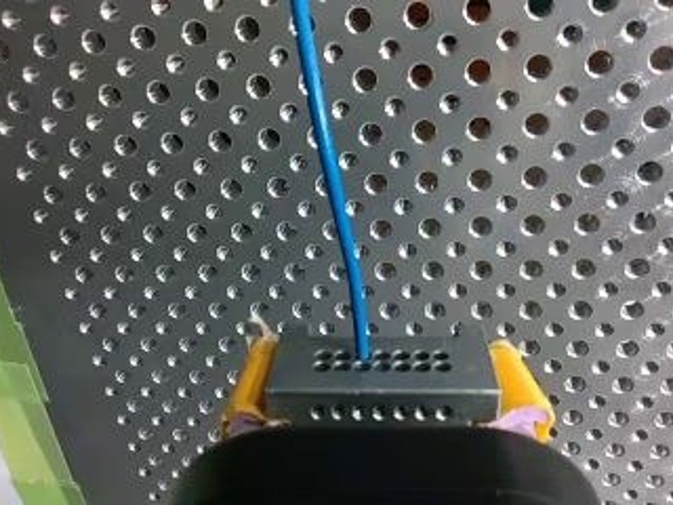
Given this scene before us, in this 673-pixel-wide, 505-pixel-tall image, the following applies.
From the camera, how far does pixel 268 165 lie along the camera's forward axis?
25.5 cm

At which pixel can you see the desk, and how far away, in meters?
(608, 211), 0.236 meters

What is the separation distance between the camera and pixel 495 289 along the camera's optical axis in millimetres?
262

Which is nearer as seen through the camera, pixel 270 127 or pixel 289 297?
pixel 270 127

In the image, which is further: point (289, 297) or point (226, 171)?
point (289, 297)

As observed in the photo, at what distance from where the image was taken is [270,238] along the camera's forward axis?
271mm

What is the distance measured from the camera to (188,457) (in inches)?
14.00

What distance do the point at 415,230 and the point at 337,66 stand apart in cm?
7.1

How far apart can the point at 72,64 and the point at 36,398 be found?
0.19 m

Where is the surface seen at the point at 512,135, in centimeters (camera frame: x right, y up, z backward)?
(6.4, 4.3, -22.9)

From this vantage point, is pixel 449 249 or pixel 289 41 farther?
pixel 449 249

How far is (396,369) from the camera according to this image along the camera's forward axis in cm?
10.8

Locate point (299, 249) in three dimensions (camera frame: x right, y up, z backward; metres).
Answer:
(-0.016, 0.001, -0.271)

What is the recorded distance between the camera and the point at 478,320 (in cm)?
27.2

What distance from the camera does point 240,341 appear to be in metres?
0.30

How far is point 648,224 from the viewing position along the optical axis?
0.24 meters

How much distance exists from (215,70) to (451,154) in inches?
3.67

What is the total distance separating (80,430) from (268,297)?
0.15 meters
